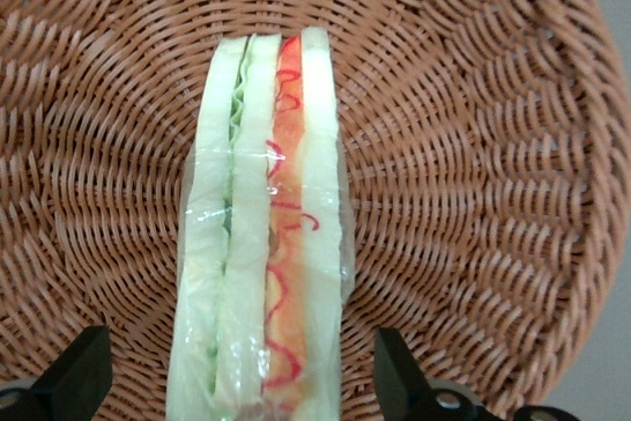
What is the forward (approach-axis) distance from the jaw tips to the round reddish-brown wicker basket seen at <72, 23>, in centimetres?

5.7 centimeters

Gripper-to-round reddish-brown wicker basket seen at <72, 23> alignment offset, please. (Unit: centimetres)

left 8.0 centimeters; up 12.0 centimeters

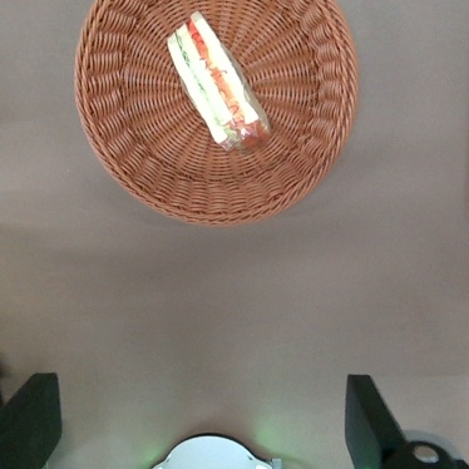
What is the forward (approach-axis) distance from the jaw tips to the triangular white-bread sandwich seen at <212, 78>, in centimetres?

32.9 centimeters

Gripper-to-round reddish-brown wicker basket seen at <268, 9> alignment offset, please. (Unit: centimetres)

right 4.2 centimeters; up 22.0 centimeters

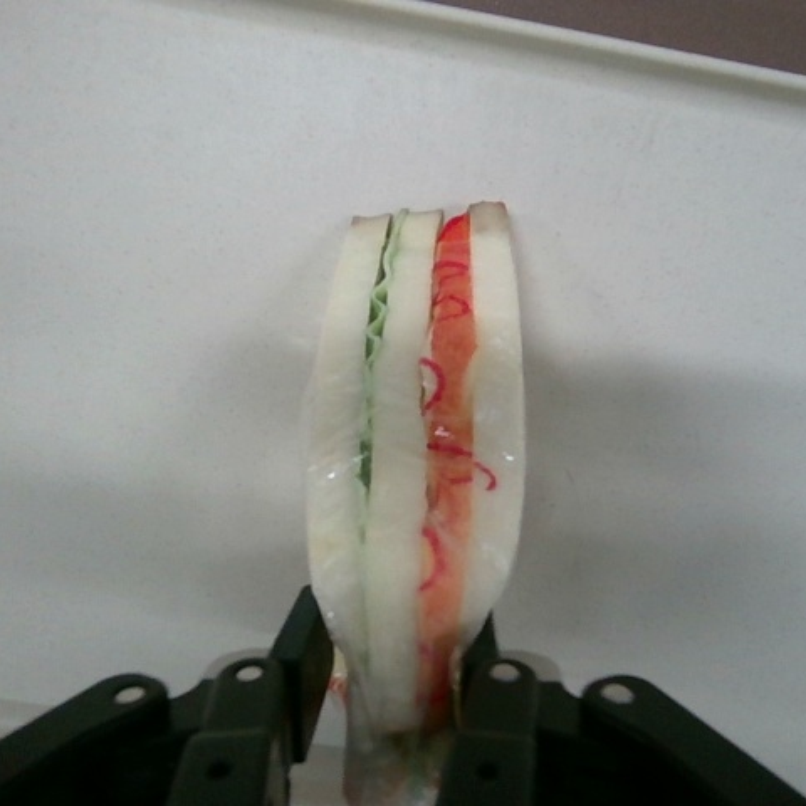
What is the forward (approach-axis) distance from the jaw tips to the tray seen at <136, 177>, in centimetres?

5.0 centimeters

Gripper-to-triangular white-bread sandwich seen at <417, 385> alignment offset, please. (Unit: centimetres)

right 0.6 centimeters; up 6.1 centimeters

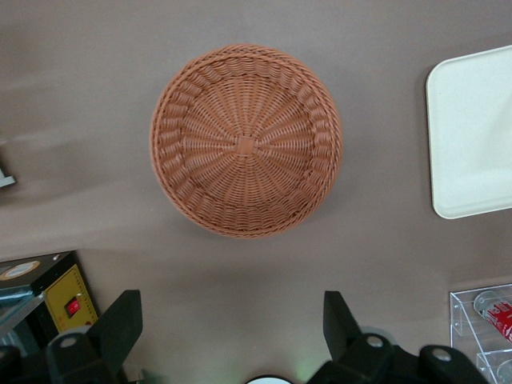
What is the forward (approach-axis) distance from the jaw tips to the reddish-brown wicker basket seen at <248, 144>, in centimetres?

36.8 centimeters

